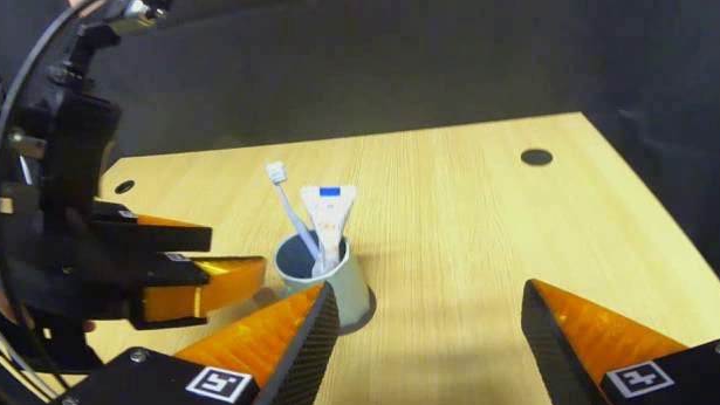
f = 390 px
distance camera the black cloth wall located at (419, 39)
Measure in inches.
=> Roughly 20.6 in
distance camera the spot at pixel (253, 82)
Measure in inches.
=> Roughly 24.6 in
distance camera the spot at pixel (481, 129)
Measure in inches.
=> Roughly 24.5 in
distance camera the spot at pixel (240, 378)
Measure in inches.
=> Roughly 3.4 in
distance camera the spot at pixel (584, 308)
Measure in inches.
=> Roughly 4.5 in
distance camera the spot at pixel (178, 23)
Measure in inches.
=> Roughly 21.5 in
